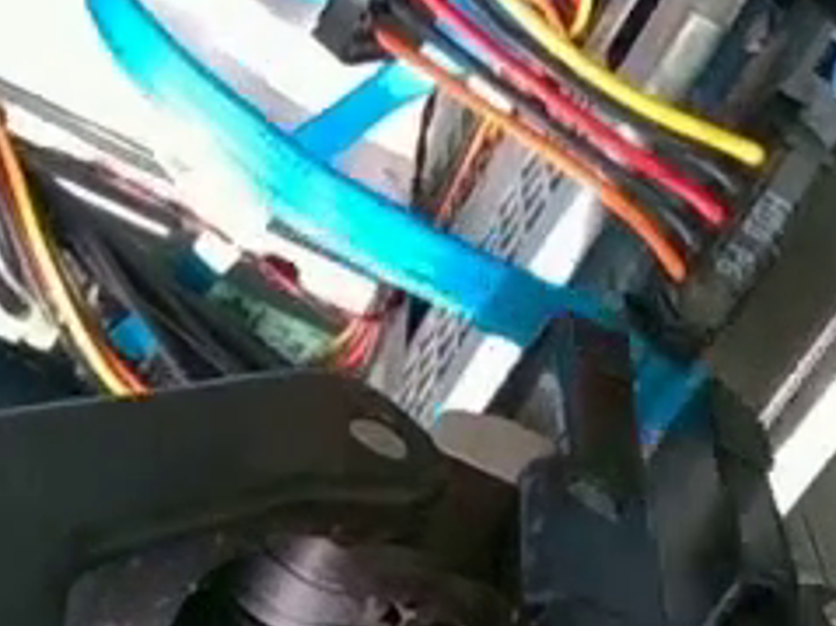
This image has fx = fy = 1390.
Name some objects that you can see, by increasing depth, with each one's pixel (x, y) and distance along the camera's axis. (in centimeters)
1. black cable bundle: [201, 340], 25.5 cm
2. green circuit board: [299, 337], 27.2 cm

